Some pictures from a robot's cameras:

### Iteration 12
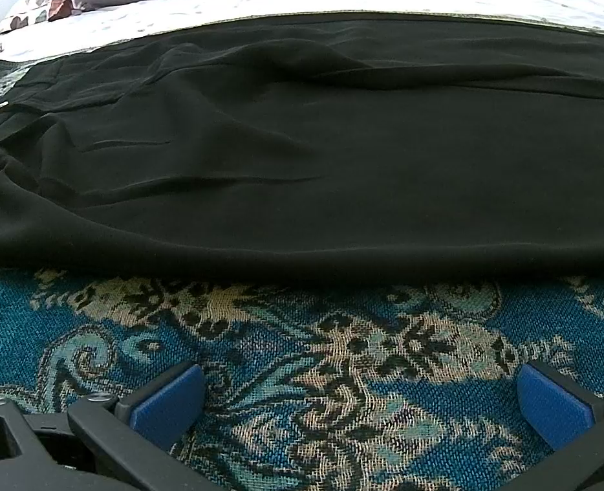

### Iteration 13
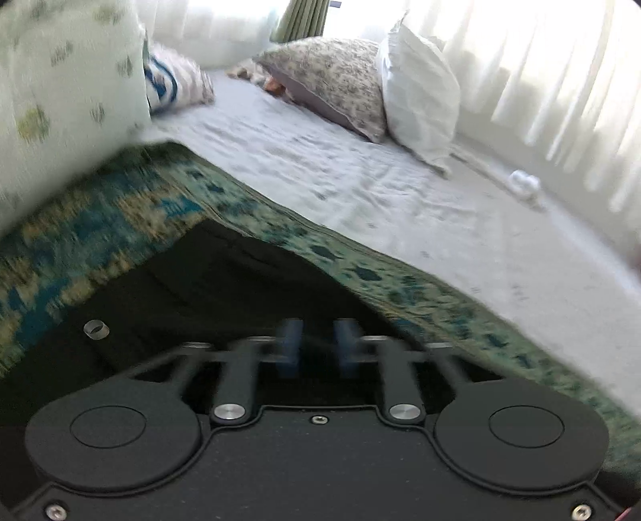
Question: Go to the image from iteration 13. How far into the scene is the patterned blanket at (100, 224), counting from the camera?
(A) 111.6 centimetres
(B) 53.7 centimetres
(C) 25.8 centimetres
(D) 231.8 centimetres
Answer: C

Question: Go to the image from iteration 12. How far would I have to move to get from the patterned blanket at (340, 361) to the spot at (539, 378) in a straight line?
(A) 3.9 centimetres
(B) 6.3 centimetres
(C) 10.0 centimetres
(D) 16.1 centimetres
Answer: B

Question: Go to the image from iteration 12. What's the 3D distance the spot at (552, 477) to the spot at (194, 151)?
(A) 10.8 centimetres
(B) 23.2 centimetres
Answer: B

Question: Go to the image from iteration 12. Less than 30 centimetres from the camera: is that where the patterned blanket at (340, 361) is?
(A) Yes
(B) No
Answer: A

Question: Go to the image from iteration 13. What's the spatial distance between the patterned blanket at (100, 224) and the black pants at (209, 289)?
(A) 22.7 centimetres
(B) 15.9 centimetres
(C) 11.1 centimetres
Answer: B

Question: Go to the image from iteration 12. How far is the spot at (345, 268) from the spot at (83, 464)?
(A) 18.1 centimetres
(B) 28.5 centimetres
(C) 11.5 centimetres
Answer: C

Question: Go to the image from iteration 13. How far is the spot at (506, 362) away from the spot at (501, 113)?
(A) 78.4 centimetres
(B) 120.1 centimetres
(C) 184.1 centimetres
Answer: B

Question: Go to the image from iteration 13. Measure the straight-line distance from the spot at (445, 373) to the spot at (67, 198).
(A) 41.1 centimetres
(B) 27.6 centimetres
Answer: A

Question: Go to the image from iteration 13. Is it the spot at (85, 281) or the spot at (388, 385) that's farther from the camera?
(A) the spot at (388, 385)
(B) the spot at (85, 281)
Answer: B

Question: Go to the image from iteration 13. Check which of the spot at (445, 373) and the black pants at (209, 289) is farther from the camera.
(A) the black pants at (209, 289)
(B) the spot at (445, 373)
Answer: A

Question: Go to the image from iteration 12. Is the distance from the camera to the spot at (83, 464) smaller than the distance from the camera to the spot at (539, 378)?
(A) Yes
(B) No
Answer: A

